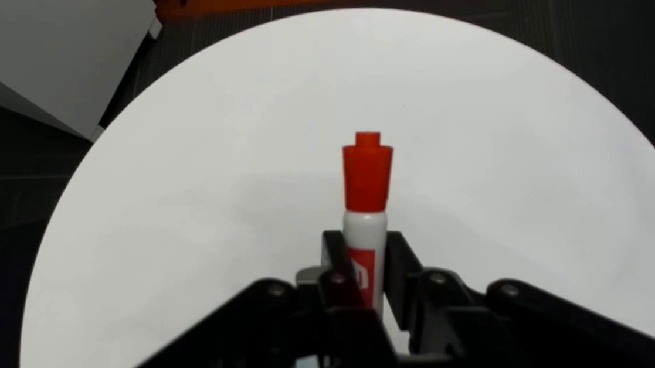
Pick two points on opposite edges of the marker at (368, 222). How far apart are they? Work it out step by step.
True size ~ 1.5 cm
Edge pixels: (343, 221), (386, 224)
Size in the image = sqrt((386 - 343)**2 + (224 - 221)**2) = 43 px
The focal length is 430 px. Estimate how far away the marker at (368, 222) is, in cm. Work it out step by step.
Distance = focal length * true size / size in the image = 430 * 1.5 / 43 = 15.0 cm
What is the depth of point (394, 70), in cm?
41.6
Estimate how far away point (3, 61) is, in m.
0.92
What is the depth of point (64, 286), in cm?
42.2
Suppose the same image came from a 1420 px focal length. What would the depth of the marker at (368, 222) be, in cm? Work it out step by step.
Distance = focal length * true size / size in the image = 1420 * 1.5 / 43 = 49.5 cm
